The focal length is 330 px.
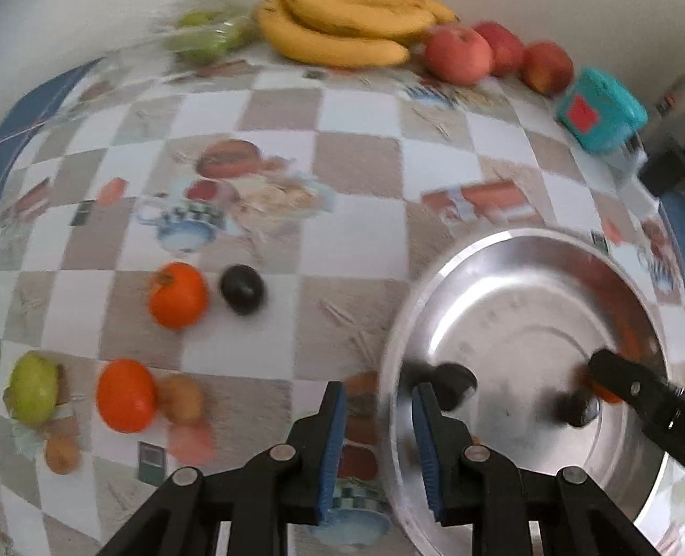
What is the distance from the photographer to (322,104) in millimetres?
257

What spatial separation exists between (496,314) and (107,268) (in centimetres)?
26.8

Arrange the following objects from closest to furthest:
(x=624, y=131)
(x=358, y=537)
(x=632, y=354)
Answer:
(x=358, y=537)
(x=632, y=354)
(x=624, y=131)

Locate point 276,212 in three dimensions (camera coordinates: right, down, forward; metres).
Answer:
(-0.044, -0.044, 0.211)

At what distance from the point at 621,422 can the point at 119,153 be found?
0.47 meters

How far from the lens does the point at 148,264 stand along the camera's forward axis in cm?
19.2

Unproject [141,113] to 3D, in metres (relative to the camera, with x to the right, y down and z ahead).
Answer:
(-0.202, -0.167, 0.249)

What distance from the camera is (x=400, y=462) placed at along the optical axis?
12.8 centimetres

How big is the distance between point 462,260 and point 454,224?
56mm

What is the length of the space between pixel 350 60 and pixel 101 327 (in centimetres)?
31.5

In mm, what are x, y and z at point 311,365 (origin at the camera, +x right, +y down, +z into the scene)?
(-17, 48, 174)

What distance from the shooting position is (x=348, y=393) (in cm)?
16.9

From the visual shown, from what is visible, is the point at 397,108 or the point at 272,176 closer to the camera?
the point at 272,176

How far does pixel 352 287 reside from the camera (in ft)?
0.64

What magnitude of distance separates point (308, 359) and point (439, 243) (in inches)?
4.45

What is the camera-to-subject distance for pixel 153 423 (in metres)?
0.15

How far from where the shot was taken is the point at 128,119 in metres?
0.25

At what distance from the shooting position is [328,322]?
18.4 centimetres

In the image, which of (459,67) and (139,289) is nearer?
(139,289)

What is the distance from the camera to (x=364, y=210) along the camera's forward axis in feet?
0.71

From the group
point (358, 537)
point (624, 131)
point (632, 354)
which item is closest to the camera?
point (358, 537)

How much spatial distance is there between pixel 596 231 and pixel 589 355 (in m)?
0.12

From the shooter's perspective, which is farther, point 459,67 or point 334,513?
point 459,67
